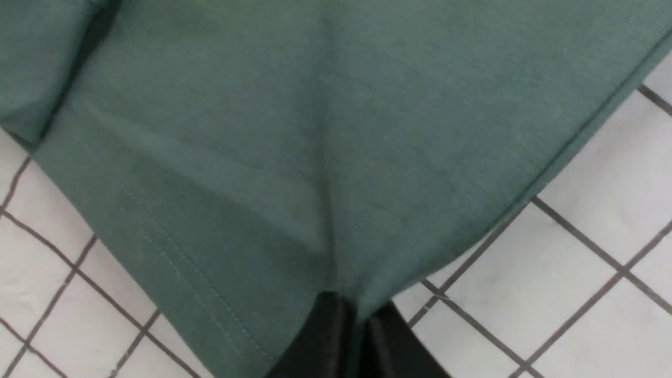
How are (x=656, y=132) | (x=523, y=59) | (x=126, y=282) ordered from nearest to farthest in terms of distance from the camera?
(x=523, y=59), (x=656, y=132), (x=126, y=282)

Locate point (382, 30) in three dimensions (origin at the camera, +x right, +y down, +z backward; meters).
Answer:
(0.014, -0.047, -0.155)

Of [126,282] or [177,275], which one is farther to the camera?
[126,282]

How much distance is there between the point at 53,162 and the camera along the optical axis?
189mm

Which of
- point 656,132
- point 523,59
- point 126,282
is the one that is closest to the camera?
point 523,59

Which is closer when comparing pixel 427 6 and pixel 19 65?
pixel 427 6

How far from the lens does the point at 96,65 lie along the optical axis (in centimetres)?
18.1

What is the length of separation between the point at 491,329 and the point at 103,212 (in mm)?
146

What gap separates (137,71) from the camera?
0.18 meters

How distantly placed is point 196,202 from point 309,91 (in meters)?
0.05

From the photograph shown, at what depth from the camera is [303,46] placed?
0.535 feet

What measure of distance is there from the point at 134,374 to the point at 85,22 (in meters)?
0.15

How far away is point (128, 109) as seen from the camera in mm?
178

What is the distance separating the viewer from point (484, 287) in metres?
0.19

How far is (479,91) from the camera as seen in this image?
0.15m

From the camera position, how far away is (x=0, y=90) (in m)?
0.18

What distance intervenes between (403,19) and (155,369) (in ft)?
0.59

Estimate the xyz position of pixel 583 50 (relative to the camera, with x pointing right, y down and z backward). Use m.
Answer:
(0.067, -0.038, -0.142)

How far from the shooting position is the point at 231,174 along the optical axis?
0.17 metres

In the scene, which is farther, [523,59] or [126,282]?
[126,282]

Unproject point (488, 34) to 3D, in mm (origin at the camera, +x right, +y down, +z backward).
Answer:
(43, -44, -148)

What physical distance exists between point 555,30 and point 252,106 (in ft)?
0.30

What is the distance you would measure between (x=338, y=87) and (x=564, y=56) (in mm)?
64
